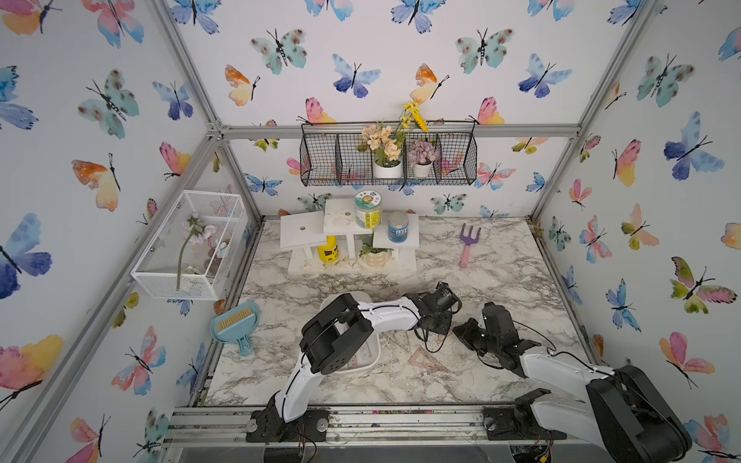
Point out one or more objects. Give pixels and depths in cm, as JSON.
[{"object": "clear triangle ruler", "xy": [401, 337], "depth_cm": 90.8}, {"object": "pink small triangle ruler", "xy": [437, 365], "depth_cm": 85.6}, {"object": "white stepped display stand", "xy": [329, 239], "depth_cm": 97.9}, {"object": "yellow bottle", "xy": [329, 252], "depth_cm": 101.4}, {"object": "purple garden fork", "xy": [469, 240], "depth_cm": 116.4}, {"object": "blue can", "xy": [398, 221], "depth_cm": 89.8}]
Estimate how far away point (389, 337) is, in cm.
90.9
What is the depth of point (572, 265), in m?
1.046
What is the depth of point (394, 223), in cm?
88.3
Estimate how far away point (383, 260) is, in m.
1.031
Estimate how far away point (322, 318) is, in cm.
54.9
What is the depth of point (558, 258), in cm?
115.9
